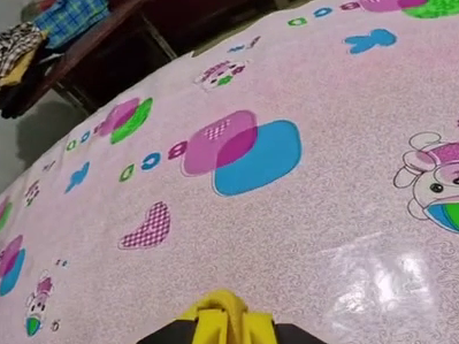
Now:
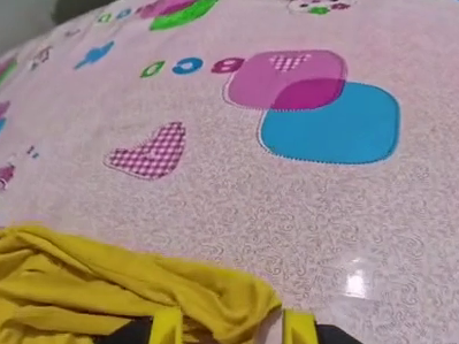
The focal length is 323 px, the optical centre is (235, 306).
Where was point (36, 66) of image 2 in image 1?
[31, 200]
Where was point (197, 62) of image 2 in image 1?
[156, 156]
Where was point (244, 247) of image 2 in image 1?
[228, 259]
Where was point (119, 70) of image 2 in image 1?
[102, 182]
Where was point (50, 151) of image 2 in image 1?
[74, 256]
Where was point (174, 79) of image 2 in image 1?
[145, 174]
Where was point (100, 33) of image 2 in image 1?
[74, 159]
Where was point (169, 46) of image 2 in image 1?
[132, 151]
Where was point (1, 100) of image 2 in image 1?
[13, 236]
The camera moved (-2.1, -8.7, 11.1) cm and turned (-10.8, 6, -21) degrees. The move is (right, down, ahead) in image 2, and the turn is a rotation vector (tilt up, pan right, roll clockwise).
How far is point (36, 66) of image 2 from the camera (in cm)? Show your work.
In image 1: (31, 200)
Lens distortion: too large to triangulate
Estimated depth ≈ 60.5 cm
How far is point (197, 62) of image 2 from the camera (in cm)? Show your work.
In image 1: (156, 156)
Lens distortion: too large to triangulate
Estimated depth ≈ 38.0 cm
